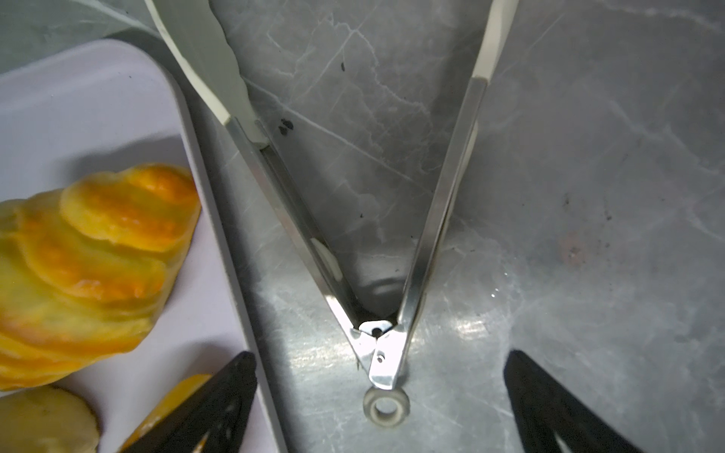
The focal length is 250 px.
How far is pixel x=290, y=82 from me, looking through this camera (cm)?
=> It's roughly 13.0 cm from the lens.
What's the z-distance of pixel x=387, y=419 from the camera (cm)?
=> About 13.8 cm.
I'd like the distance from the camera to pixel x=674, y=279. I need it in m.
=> Maybe 0.126 m.
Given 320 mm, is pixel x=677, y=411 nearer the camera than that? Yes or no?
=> yes
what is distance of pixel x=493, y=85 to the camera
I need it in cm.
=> Depth: 12.3 cm.
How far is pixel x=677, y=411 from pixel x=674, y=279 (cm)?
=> Around 6.8 cm, point to point.
